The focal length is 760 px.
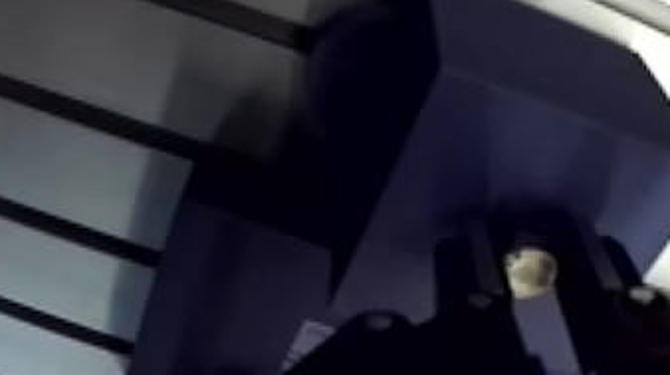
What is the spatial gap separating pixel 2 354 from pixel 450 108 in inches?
9.57

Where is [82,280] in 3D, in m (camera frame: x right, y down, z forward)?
(-0.099, 0.037, 0.286)

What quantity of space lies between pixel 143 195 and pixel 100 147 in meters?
0.023

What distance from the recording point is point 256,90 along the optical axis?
244mm

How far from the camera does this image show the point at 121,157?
0.259m

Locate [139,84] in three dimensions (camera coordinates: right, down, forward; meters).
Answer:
(-0.064, -0.034, 0.244)

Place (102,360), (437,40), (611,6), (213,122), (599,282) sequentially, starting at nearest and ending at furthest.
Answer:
(599,282) < (437,40) < (611,6) < (213,122) < (102,360)

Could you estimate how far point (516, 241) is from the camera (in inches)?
7.06

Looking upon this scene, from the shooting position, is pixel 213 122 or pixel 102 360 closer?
pixel 213 122

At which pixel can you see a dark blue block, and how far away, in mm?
(528,110), 166 mm

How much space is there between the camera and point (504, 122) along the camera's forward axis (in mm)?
168

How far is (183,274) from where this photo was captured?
0.794 ft

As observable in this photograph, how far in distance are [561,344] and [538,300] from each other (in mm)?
15

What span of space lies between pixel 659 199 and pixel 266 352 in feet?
0.549

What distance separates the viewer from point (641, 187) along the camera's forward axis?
6.86 inches

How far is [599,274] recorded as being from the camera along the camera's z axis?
145 mm

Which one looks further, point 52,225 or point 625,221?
point 52,225

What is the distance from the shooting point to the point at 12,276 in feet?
0.943
